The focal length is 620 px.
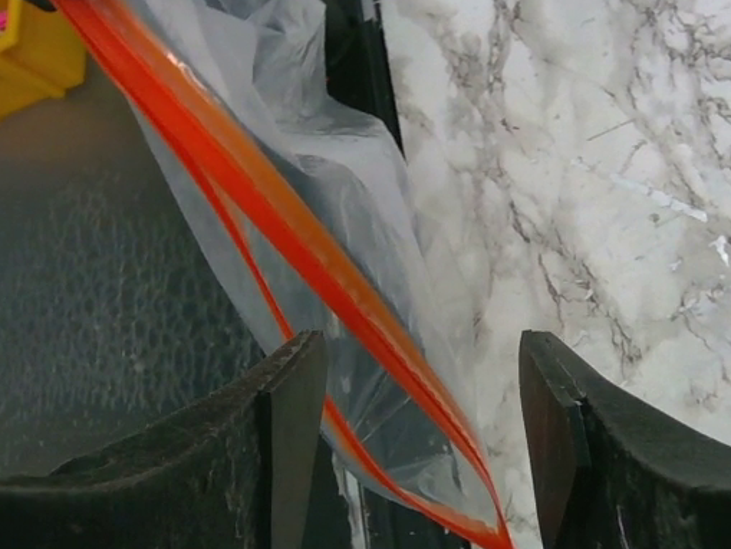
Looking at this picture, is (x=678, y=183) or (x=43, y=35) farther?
(x=43, y=35)

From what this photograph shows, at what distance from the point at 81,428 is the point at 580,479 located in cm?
50.5

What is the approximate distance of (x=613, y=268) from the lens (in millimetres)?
345

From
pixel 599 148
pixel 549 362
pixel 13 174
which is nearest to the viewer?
pixel 549 362

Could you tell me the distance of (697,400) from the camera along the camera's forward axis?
30.6 cm

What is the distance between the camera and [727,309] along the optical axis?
309 mm

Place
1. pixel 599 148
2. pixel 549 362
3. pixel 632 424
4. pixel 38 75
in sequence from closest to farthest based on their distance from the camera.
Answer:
1. pixel 632 424
2. pixel 549 362
3. pixel 599 148
4. pixel 38 75

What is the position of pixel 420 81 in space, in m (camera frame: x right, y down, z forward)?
(0.040, -0.140, 0.447)

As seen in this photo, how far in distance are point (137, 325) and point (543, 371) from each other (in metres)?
0.454

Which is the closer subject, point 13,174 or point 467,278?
point 467,278

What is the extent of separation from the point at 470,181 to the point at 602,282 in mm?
112

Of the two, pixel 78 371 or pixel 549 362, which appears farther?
pixel 78 371

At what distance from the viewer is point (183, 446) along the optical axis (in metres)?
0.083

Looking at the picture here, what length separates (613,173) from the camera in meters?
0.359

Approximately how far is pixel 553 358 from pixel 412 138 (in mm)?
340

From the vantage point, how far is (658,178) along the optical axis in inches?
13.57

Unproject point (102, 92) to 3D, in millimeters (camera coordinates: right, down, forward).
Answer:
(-244, -171, 618)

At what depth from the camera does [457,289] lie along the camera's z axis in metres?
0.390

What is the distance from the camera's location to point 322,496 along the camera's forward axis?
0.394m

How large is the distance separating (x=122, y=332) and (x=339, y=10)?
300 mm

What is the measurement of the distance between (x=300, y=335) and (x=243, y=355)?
12.85 inches

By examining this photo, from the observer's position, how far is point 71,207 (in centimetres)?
59.4

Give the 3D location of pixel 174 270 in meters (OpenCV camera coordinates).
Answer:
(-0.147, -0.003, 0.511)
